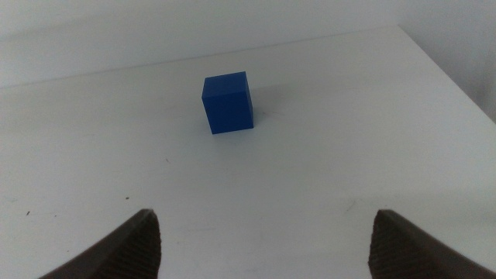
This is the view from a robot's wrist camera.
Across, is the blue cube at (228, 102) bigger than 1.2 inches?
Yes.
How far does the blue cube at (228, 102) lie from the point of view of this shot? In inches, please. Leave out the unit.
15.7
